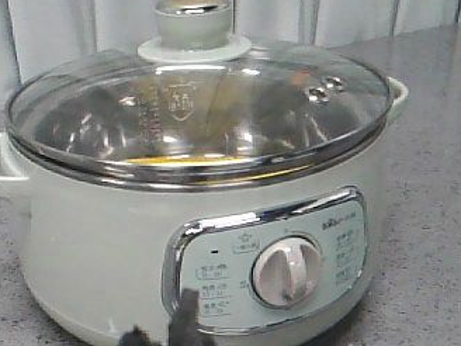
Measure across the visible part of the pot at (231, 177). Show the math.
True size ≈ 25.7 cm
Edge pixels: (36, 300), (376, 72)
Size in pixels = √((376 - 36)² + (300 - 72)²) = 409 px
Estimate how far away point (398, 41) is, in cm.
98.3
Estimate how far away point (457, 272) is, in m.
0.496
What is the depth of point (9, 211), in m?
0.608
